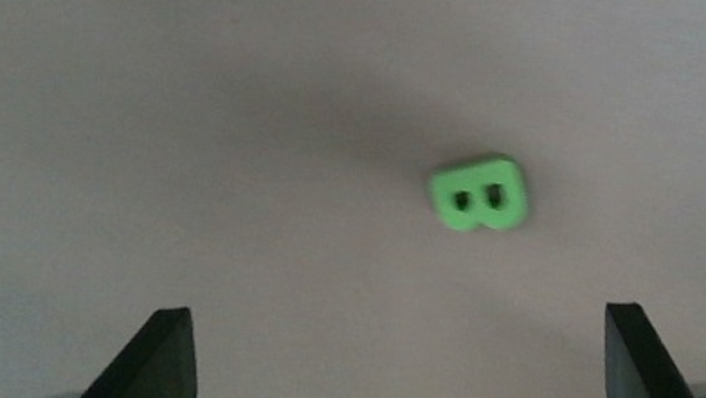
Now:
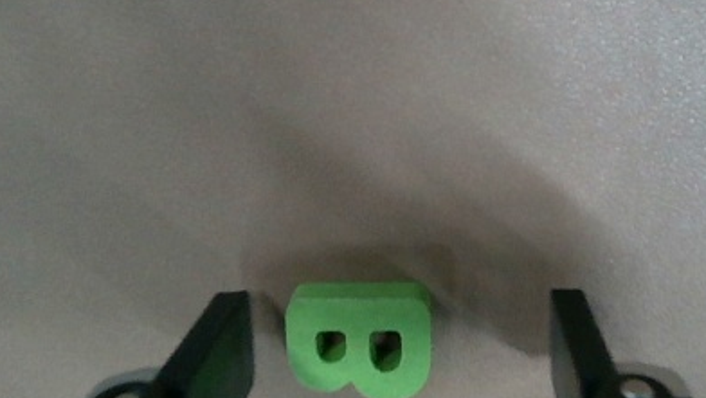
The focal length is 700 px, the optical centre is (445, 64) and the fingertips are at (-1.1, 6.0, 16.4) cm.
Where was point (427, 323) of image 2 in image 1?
[516, 174]
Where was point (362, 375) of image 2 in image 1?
[485, 214]
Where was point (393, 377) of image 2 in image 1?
[504, 211]
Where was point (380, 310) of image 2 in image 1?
[487, 173]
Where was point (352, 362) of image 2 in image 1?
[477, 207]
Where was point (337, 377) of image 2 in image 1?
[470, 218]
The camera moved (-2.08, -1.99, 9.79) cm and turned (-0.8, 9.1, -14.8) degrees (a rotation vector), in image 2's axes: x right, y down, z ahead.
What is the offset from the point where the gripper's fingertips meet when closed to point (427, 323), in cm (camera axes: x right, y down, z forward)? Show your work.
In image 1: (516, 174)
Lens distortion: small
With the camera's turn undone = (516, 174) rotated by (0.8, -9.1, 14.8) degrees = (377, 164)
Parallax in y = 164 - 323 = -159 px
Pixels from centre = 164 - 64 = 100 px
Depth = (focal length × move down - pixels from centre × move ahead) / parallax = (700 × (-1.99) - 100 × 9.79) / (-159) = (-1393 - 979) / (-159) = -2372 / (-159) = 14.9 cm
Right of the camera = (x - centre x) × depth / focal length = (427 - 445) × 14.9 / 700 = -0.4 cm
Down from the camera = (y - centre y) × depth / focal length = (323 - 64) × 14.9 / 700 = 5.5 cm
Offset = (right, down, depth) - fingertips = (-0.4, 5.5, 14.9) - (-1.1, 6.0, 16.4) = (0.7, -0.5, -1.5) cm
Is that point where the fingertips would close? yes
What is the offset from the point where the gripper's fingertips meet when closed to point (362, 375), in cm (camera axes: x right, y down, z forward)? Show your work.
In image 1: (485, 214)
Lens distortion: small
With the camera's turn undone = (485, 214) rotated by (0.8, -9.1, 14.8) degrees = (336, 196)
Parallax in y = 196 - 375 = -179 px
Pixels from centre = 196 - 64 = 132 px
Depth = (focal length × move down - pixels from centre × move ahead) / parallax = (700 × (-1.99) - 132 × 9.79) / (-179) = (-1393 - 1292.28) / (-179) = -2685.28 / (-179) = 15.0 cm
Right of the camera = (x - centre x) × depth / focal length = (362 - 445) × 15.0 / 700 = -1.8 cm
Down from the camera = (y - centre y) × depth / focal length = (375 - 64) × 15.0 / 700 = 6.7 cm
Offset = (right, down, depth) - fingertips = (-1.8, 6.7, 15.0) - (-1.1, 6.0, 16.4) = (-0.7, 0.7, -1.4) cm
Is that point where the fingertips would close? yes
